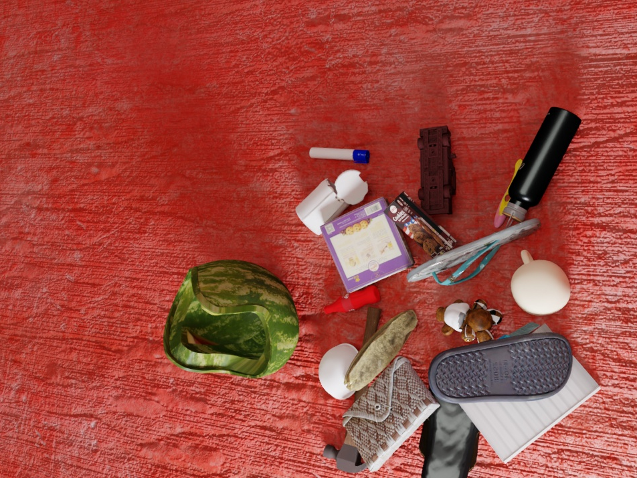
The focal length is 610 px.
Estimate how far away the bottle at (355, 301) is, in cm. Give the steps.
Endpoints: (323, 310), (379, 292)
Physical size ≈ 11.9 cm
Size in the image = √((379 − 323)² + (310 − 292)²) = 59 px
Depth = focal length × physical size / size in the image = 610 × 11.9 / 59 = 123.0 cm
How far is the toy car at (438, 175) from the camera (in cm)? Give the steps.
Endpoints: (436, 126), (437, 214)
Physical size ≈ 17.0 cm
Size in the image = √((437 − 436)² + (214 − 126)²) = 88 px
Depth = focal length × physical size / size in the image = 610 × 17.0 / 88 = 117.8 cm
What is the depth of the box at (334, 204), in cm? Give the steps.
Endpoints: (300, 220), (359, 172)
Physical size ≈ 15.7 cm
Size in the image = √((359 − 300)² + (220 − 172)²) = 76 px
Depth = focal length × physical size / size in the image = 610 × 15.7 / 76 = 126.0 cm
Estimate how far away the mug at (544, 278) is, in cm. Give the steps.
Endpoints: (526, 250), (526, 312)
Physical size ≈ 10.9 cm
Size in the image = 312 − 250 = 62 px
Depth = focal length × physical size / size in the image = 610 × 10.9 / 62 = 107.2 cm
